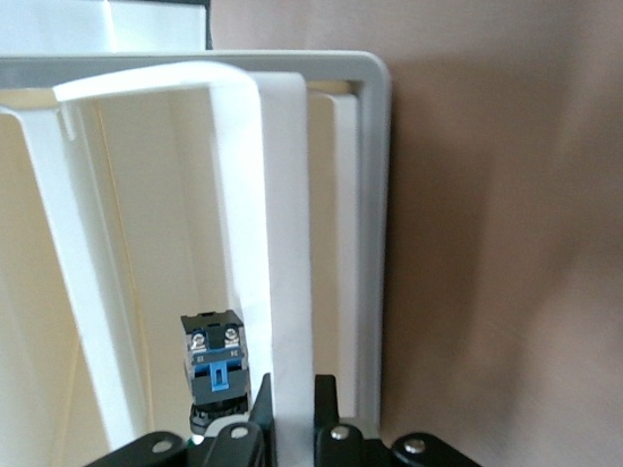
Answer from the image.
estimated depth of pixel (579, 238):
0.14 metres
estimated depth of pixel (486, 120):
0.17 metres
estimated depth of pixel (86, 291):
0.20 metres
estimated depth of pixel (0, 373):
0.28 metres
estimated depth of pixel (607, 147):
0.13 metres
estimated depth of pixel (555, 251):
0.15 metres
